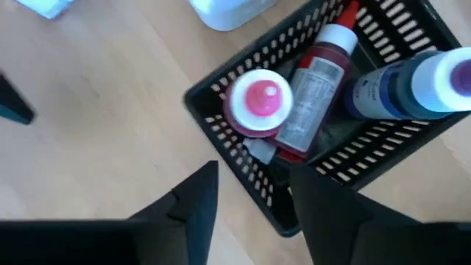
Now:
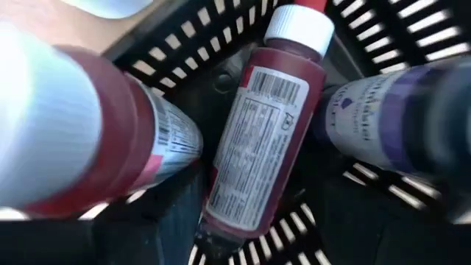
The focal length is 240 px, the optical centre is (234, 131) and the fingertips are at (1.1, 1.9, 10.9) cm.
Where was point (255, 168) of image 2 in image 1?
[311, 115]
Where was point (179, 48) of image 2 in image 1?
[266, 54]
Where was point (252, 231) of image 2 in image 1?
[304, 152]
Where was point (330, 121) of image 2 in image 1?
[356, 95]
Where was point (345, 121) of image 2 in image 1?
[364, 92]
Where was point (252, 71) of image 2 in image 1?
[312, 59]
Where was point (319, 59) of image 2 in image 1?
[347, 56]
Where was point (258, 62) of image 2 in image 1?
[315, 54]
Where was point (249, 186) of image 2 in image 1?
[307, 125]
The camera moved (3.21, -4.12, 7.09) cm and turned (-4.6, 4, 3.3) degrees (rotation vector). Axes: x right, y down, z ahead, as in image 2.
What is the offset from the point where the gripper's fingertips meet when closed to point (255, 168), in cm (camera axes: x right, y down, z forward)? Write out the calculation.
Match in image 1: (311, 115)
Lens distortion: small
Corrected for the turn = (311, 115) rotated by (4.6, -4, -3.3) degrees = (292, 92)
Shift in y = 92 - 168 = -76 px
Pixels from centre = 92 - 131 = -39 px
Depth = (focal length × move down - pixels from centre × move ahead) / shift = (240 × (-4.12) - (-39) × 7.09) / (-76) = (-988.8 - (-276.51)) / (-76) = -712.29 / (-76) = 9.4 cm
Right of the camera = (x - centre x) × depth / focal length = (255 - 234) × 9.4 / 240 = 0.8 cm
Down from the camera = (y - centre y) × depth / focal length = (168 - 131) × 9.4 / 240 = 1.4 cm
From the fingertips = (right, down, depth) - fingertips = (0.8, 1.4, 9.4) - (1.1, 1.9, 10.9) = (-0.3, -0.5, -1.5) cm
Between the fingers? yes
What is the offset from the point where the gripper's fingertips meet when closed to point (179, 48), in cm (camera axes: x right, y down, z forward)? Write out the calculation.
Match in image 1: (266, 54)
Lens distortion: small
Corrected for the turn = (266, 54) rotated by (4.6, -4, -3.3) degrees = (245, 31)
Shift in x = 245 - 179 = 66 px
Pixels from centre = 245 - 234 = 11 px
Depth = (focal length × move right - pixels from centre × move ahead) / shift = (240 × 3.21 - 11 × 7.09) / 66 = (770.4 - 77.99) / 66 = 692.41 / 66 = 10.5 cm
Right of the camera = (x - centre x) × depth / focal length = (179 - 234) × 10.5 / 240 = -2.4 cm
Down from the camera = (y - centre y) × depth / focal length = (48 - 131) × 10.5 / 240 = -3.6 cm
From the fingertips = (right, down, depth) - fingertips = (-2.4, -3.6, 10.5) - (1.1, 1.9, 10.9) = (-3.5, -5.5, -0.4) cm
Between the fingers? no
